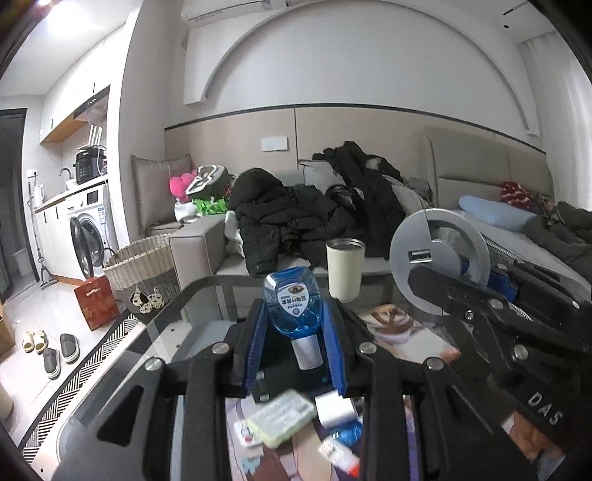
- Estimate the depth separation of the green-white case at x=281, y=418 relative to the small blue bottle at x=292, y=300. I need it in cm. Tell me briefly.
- Roughly 10cm farther from the camera.
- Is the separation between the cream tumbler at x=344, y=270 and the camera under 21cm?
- no
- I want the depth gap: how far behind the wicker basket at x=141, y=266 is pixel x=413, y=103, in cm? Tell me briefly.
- Just about 33cm.
